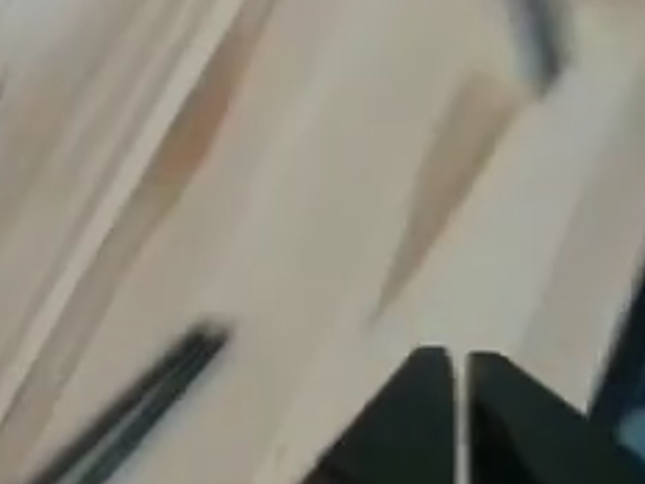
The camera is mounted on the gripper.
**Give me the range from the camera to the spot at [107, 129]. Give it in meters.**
0.301 meters

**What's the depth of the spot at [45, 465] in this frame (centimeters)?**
29.0 centimeters

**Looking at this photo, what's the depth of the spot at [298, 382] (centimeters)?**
33.7 centimeters

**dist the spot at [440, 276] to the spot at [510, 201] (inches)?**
2.0 inches

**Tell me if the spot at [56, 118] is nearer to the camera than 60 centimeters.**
Yep

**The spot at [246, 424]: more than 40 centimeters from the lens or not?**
Nope

